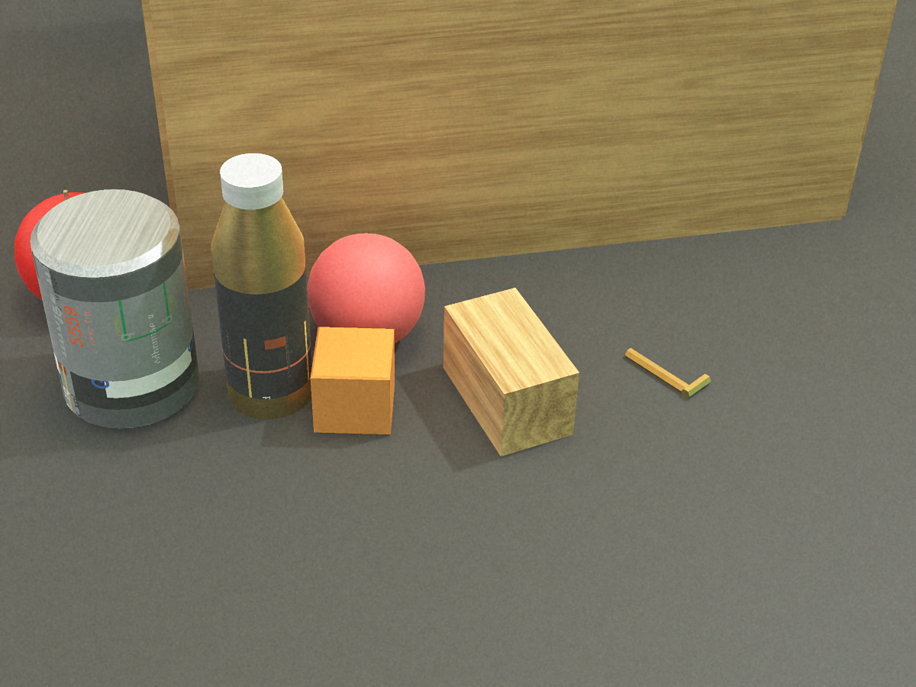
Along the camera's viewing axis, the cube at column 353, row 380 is 733 mm out.
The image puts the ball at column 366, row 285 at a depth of 765 mm.
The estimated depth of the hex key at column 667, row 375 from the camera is 792 mm.
